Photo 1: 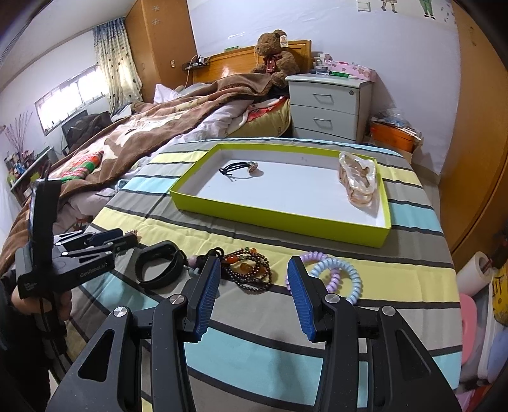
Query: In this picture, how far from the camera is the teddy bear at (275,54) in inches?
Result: 36.7 inches
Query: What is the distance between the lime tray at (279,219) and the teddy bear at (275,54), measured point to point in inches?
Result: 49.2 inches
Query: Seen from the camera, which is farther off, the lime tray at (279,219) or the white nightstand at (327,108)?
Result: the white nightstand
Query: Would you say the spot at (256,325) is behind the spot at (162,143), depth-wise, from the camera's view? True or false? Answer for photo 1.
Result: false
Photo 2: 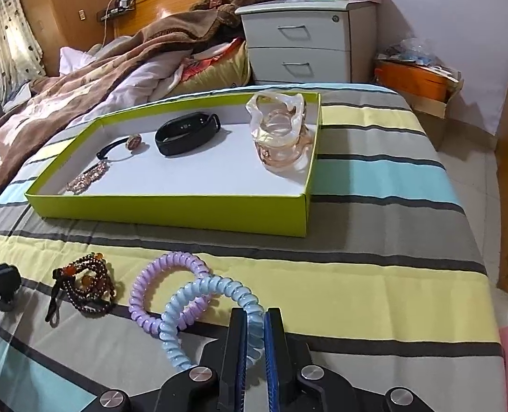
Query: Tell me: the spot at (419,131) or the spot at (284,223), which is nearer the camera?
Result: the spot at (284,223)
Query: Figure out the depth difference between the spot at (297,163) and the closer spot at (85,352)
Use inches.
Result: 2.9 inches
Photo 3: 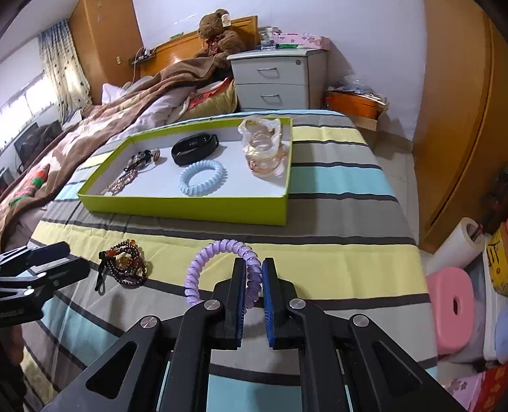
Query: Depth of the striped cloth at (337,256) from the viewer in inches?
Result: 5.6 inches
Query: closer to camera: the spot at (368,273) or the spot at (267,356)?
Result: the spot at (267,356)
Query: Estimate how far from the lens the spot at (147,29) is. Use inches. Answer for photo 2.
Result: 41.7 inches
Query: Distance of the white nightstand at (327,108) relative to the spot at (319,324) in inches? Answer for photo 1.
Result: 40.4 inches
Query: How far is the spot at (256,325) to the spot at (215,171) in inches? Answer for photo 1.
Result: 10.3 inches
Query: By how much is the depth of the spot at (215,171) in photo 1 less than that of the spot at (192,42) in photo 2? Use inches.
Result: 23.6 inches
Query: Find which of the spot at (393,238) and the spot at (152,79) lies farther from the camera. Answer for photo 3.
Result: the spot at (152,79)
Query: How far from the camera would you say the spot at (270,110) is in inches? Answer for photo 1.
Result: 37.6 inches
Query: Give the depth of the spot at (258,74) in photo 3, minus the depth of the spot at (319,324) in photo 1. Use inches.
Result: 30.5 inches
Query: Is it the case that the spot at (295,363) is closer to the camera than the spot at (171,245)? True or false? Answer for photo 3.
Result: true
